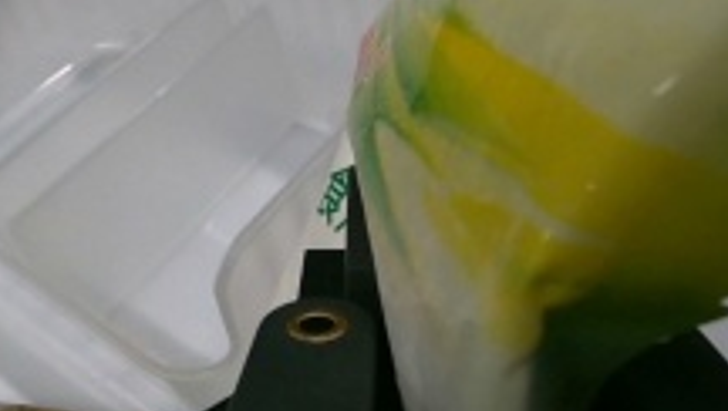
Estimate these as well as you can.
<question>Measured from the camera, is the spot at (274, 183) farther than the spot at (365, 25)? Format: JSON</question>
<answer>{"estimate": true}</answer>
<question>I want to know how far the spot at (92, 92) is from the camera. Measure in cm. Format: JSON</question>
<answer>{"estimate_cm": 26.2}</answer>
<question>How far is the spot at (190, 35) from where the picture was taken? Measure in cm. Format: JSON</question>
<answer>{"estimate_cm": 28.5}</answer>
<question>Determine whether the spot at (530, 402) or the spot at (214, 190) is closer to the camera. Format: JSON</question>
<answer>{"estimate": "spot at (530, 402)"}</answer>
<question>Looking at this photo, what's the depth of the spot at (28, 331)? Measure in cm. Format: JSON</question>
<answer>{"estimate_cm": 27.6}</answer>
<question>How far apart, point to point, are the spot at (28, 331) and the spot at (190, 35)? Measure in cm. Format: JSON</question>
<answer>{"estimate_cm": 12.8}</answer>
